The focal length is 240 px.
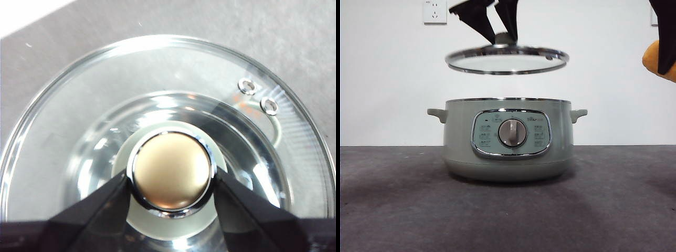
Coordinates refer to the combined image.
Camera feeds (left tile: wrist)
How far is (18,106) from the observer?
16.81 inches

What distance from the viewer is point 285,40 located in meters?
0.495

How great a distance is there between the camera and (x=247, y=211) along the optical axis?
84 millimetres

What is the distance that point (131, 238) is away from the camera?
14.8 centimetres

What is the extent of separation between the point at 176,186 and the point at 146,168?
0.052 ft

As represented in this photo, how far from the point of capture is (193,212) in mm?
107

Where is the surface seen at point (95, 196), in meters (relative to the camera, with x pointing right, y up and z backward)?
(-0.031, -0.028, -0.095)

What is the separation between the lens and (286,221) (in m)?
0.065

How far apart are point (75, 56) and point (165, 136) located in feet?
1.381

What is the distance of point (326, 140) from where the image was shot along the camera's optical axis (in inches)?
16.66

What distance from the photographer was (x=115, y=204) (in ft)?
0.325

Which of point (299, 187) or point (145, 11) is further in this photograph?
point (145, 11)

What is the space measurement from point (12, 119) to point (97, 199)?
41.2cm

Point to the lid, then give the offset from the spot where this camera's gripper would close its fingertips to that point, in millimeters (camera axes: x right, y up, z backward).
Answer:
(79, 120), offset (-142, 38, -240)

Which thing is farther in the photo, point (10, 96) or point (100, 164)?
point (10, 96)

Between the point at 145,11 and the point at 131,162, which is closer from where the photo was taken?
the point at 131,162

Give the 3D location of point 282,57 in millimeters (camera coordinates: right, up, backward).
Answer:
(221, 137, -480)

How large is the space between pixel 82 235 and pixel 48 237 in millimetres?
18
